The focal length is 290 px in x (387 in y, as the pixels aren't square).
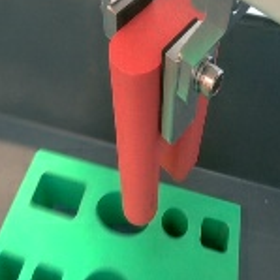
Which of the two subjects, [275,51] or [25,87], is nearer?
[275,51]

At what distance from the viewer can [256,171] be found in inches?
14.47

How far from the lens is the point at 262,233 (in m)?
0.338

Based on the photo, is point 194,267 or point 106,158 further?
point 106,158

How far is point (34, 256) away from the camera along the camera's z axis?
0.270 m

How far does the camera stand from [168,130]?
5.26 inches

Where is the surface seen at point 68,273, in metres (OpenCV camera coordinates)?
(-0.065, 0.092, 0.262)

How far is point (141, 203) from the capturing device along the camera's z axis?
16.8cm

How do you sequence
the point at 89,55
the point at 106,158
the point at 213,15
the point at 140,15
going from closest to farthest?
the point at 213,15 < the point at 140,15 < the point at 89,55 < the point at 106,158

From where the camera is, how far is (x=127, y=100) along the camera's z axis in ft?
0.407

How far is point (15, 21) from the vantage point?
0.358 meters

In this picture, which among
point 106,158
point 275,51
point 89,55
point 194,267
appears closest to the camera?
point 194,267

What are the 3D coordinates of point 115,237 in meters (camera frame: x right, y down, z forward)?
(-0.024, 0.071, 0.281)

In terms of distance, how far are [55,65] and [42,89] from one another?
0.126ft

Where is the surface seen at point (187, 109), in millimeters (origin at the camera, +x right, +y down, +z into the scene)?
(22, -10, 136)

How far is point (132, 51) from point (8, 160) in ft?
1.067

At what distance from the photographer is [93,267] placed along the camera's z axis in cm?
26.5

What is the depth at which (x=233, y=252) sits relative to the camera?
0.897ft

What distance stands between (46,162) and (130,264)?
0.132 metres

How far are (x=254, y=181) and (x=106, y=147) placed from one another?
198 millimetres

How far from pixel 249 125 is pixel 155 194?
21.5 centimetres

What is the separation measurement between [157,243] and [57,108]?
0.692 ft

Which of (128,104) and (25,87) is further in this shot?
(25,87)
